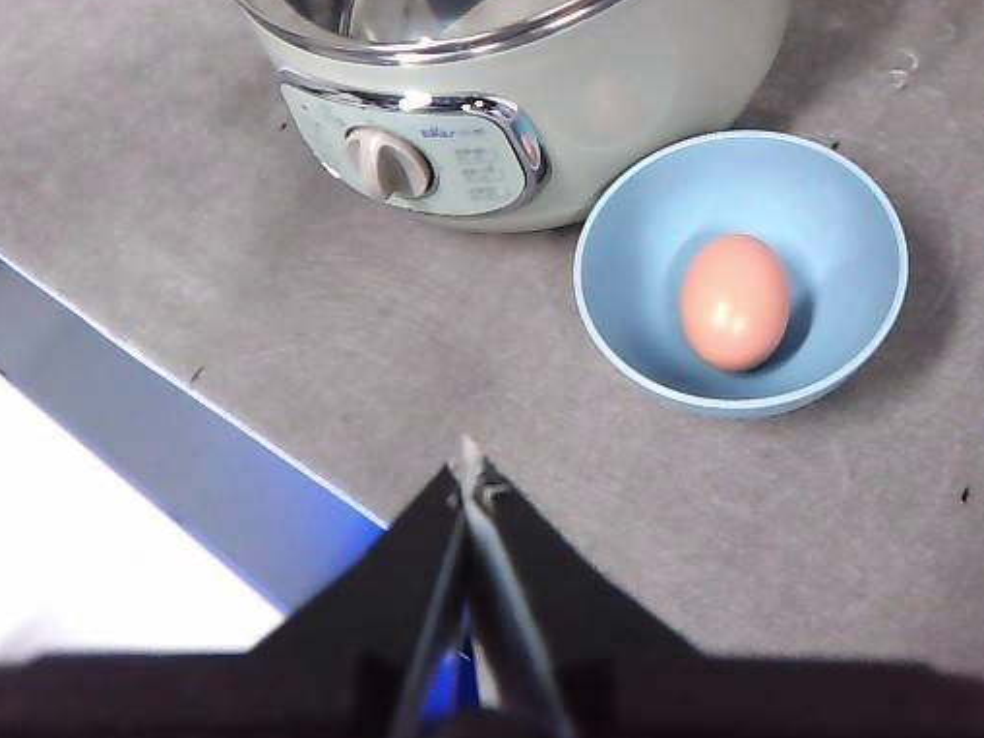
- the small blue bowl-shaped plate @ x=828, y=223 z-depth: 0.35 m
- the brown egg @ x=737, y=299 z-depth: 0.34 m
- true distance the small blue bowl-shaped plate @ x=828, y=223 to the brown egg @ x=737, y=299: 0.05 m
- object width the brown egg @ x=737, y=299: 0.04 m
